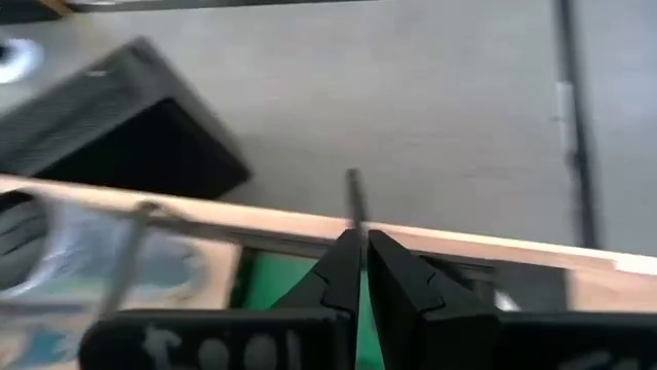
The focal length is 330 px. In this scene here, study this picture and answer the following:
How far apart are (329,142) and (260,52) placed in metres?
0.57

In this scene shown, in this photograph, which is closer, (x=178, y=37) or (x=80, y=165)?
(x=80, y=165)

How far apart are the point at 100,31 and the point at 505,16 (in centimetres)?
195.8

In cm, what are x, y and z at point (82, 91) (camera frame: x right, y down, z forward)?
(-62.7, -23.7, 82.8)

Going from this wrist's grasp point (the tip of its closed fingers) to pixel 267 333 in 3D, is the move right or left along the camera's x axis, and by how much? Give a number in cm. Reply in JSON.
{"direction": "left", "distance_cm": 1.7}

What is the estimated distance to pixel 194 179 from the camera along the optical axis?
103.6 centimetres

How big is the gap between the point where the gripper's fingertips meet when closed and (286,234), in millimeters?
227

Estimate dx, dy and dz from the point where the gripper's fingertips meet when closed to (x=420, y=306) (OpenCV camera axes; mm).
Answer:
(5, 3, -49)

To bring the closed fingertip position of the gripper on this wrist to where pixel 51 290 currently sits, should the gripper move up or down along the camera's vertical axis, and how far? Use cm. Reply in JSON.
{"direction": "down", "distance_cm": 3.5}

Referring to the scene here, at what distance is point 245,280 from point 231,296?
0.02 metres

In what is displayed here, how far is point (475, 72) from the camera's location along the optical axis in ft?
3.89

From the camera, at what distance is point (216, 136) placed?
3.347 feet

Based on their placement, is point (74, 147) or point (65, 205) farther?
point (74, 147)

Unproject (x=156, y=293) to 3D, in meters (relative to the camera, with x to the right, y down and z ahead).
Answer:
(-0.135, 0.082, 0.254)

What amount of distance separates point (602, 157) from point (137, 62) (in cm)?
134.5

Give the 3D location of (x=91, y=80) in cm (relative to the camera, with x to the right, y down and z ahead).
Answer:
(-60.9, -26.8, 83.5)

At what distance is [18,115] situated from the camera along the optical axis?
836 millimetres

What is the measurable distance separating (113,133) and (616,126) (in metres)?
1.42

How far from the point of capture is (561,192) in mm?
987

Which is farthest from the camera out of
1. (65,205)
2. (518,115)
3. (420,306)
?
(518,115)

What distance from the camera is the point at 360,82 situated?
50.28 inches

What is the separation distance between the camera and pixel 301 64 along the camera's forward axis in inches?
54.00

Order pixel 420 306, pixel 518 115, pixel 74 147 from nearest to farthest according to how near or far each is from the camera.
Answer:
pixel 420 306 → pixel 74 147 → pixel 518 115

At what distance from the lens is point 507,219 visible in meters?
0.99

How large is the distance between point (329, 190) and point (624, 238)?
865mm

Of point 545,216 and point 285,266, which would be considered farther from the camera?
point 545,216

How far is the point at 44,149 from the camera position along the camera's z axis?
2.543 feet
